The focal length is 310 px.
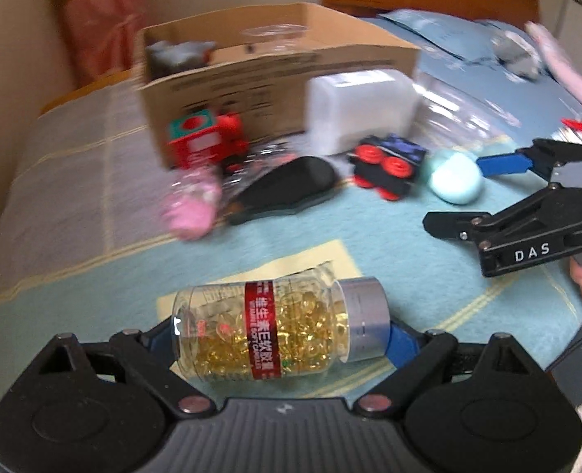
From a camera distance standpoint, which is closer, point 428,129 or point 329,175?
point 329,175

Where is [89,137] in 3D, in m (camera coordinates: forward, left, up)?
(0.260, 0.211, 0.106)

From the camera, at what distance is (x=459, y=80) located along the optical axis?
66.0cm

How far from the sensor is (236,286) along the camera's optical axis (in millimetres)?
126

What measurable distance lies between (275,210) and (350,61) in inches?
5.59

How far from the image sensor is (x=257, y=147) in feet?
0.814

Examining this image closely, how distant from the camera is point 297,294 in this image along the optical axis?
0.124m

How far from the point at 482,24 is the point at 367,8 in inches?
27.68

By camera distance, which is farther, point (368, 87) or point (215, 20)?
point (215, 20)

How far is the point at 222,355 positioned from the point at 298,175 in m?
0.140

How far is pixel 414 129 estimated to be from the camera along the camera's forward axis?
280 millimetres

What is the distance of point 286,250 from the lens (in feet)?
0.626

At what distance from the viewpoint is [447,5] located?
1.007 m

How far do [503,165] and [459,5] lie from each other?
149.3cm

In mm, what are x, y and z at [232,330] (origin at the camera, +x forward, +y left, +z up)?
(113, 22, -36)

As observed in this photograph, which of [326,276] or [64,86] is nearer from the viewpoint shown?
[326,276]

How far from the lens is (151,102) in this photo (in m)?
0.178
